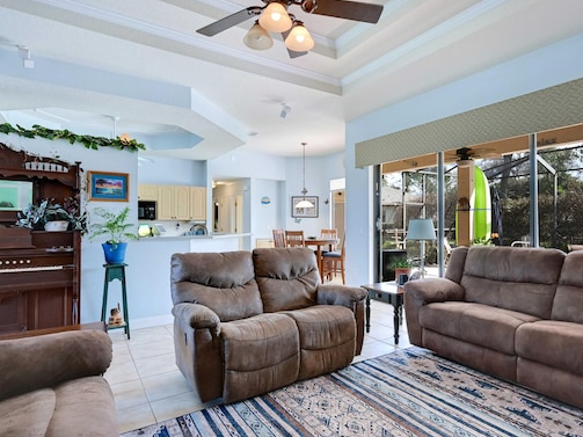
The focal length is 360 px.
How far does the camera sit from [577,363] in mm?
2081

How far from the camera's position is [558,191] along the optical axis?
3443mm

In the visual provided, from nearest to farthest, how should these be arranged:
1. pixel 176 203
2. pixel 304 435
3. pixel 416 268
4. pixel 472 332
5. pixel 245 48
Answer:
pixel 304 435 < pixel 472 332 < pixel 245 48 < pixel 416 268 < pixel 176 203

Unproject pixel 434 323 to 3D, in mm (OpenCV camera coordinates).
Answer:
(1250, 923, 3034)

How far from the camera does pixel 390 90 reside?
4340mm

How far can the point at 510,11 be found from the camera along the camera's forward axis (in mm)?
2673

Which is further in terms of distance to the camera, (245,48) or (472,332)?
(245,48)

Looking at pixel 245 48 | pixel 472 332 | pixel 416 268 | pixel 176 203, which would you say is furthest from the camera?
pixel 176 203

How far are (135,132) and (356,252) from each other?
489cm

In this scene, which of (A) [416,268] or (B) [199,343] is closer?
(B) [199,343]

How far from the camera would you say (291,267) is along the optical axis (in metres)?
3.30

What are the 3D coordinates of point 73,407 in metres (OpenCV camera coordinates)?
(-0.82, 0.71, 1.39)

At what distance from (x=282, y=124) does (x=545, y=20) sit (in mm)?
3928

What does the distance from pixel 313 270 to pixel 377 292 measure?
2.42ft

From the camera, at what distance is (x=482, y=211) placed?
415 centimetres

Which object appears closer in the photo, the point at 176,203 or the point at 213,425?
the point at 213,425

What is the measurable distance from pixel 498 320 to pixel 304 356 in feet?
4.87

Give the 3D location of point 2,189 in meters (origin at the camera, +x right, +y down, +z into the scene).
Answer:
(-2.68, -0.27, 3.52)

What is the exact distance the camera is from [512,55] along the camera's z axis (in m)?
3.35

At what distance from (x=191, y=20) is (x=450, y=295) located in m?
3.38

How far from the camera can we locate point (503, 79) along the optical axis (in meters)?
3.54

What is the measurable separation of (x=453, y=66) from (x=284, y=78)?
1821mm

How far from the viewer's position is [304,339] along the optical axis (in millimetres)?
2603
